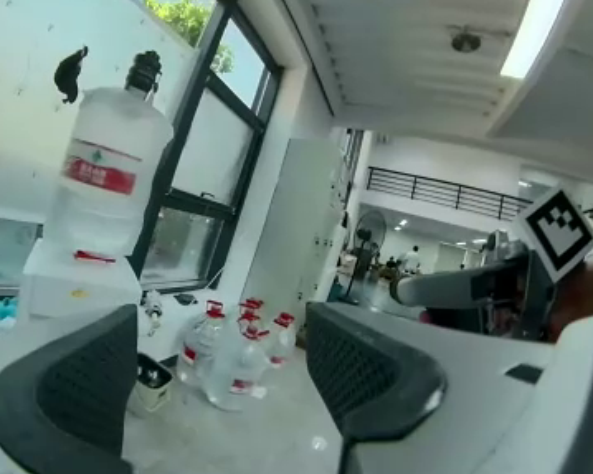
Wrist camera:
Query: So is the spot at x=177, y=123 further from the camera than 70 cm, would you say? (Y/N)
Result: Y
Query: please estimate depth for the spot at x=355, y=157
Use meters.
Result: 7.767 m
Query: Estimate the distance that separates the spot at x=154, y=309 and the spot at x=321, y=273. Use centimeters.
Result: 165.6 cm
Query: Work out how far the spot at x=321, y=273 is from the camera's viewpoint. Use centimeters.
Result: 256.4 cm
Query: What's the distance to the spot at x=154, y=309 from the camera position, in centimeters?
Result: 126.4 cm
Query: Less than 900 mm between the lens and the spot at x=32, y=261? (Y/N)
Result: Y
